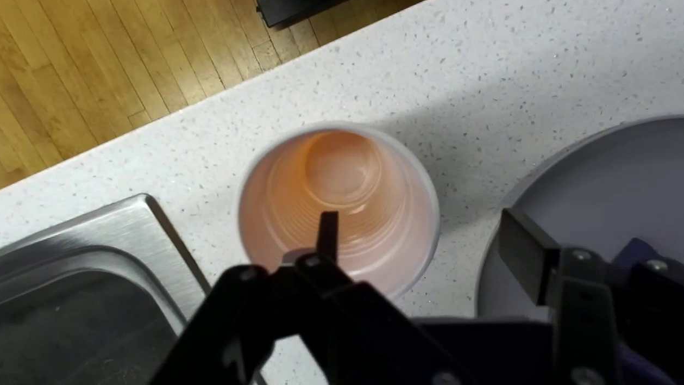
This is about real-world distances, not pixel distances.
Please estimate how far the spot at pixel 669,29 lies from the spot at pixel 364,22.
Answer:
0.886 m
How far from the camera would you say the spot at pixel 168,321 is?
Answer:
0.330 m
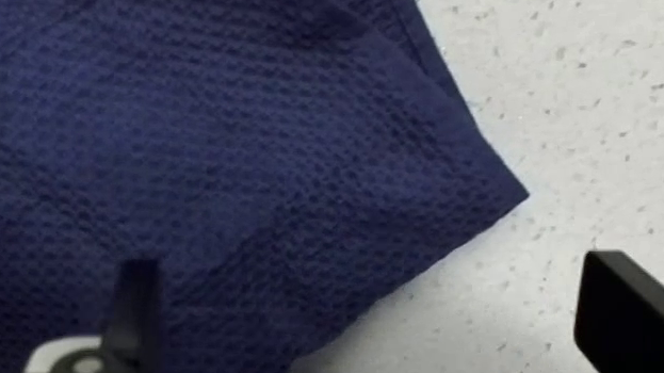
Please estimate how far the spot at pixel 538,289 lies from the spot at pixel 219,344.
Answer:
0.129 m
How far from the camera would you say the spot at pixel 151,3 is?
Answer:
0.241 m
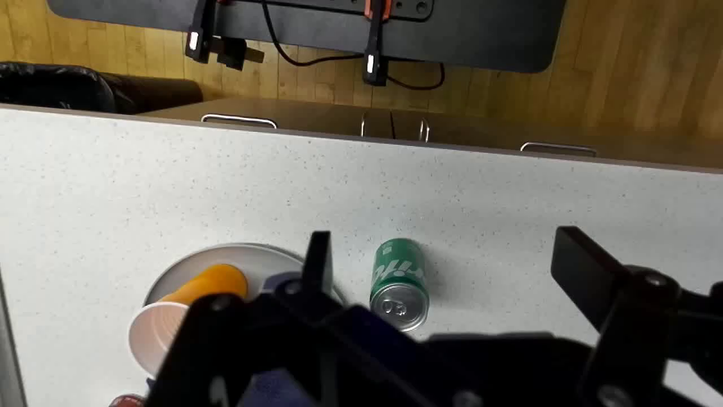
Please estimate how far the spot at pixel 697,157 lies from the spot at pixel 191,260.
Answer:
1.001 m
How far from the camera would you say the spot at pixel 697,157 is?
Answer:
0.874 m
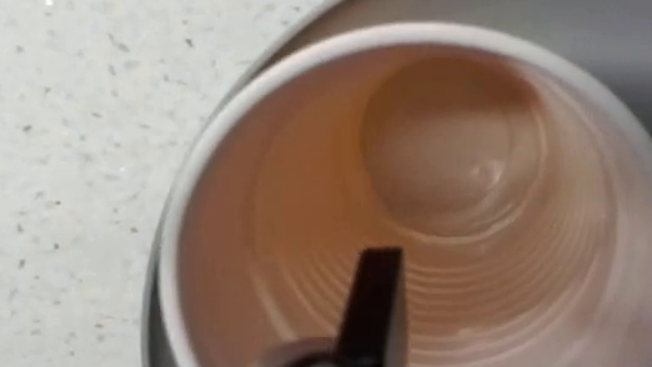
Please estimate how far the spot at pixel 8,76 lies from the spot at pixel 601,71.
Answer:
0.174 m
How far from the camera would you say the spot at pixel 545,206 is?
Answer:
0.256 m
